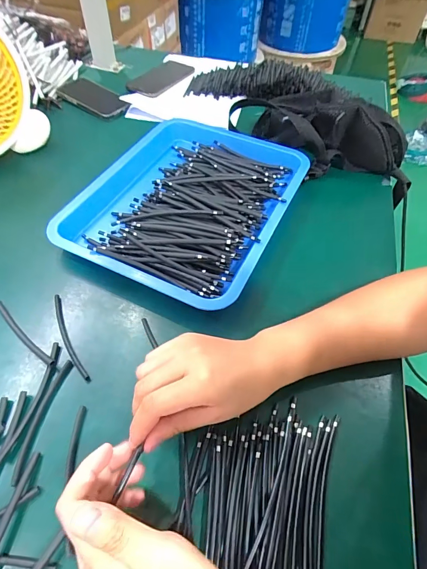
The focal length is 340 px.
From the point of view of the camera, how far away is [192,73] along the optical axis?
755mm

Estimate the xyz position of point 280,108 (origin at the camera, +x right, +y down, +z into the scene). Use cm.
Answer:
(10.7, -28.2, 54.4)

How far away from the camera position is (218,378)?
0.259 meters

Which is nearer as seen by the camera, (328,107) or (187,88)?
(328,107)

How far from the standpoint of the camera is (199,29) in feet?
5.704

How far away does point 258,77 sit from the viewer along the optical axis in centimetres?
68.2

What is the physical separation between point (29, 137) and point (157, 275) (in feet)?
1.203

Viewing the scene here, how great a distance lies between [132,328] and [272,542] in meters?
0.235

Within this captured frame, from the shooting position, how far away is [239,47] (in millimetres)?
1892

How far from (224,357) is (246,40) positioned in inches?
83.50

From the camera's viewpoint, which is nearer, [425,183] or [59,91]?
[59,91]

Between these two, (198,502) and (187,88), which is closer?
(198,502)

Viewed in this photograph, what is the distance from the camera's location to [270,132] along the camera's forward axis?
0.596 meters

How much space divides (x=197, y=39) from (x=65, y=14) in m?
0.836

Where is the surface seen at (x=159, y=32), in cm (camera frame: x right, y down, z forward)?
(-25.4, -119.5, 161.2)

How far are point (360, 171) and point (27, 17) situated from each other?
0.780m

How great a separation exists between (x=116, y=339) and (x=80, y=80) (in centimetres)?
59.8

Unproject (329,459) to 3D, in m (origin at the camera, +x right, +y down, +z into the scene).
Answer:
(0.105, 0.157, 0.305)

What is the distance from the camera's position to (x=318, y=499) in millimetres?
284

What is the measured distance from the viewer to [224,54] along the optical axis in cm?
194.3

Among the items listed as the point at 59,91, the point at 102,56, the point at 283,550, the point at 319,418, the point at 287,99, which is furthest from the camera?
the point at 102,56

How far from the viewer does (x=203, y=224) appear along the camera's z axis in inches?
16.75

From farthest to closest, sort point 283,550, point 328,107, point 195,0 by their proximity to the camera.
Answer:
point 195,0 > point 328,107 > point 283,550
